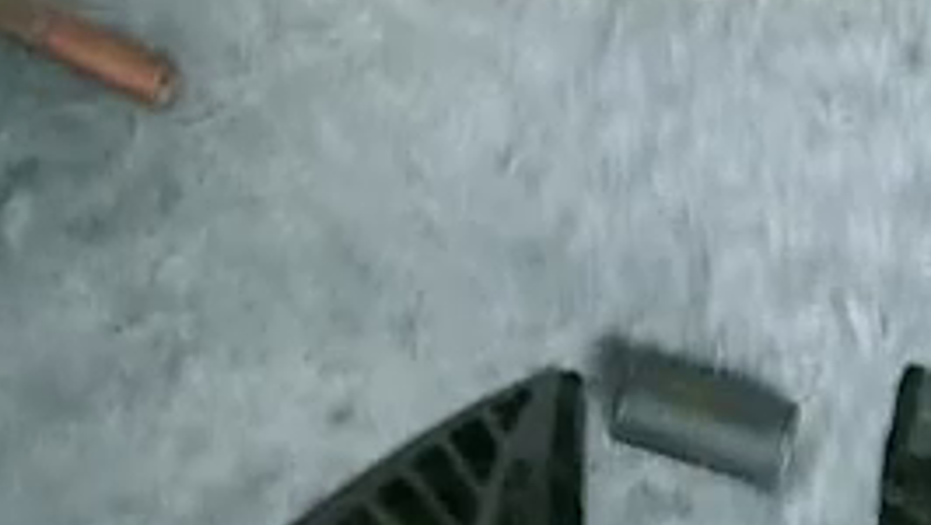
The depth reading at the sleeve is 12 in.
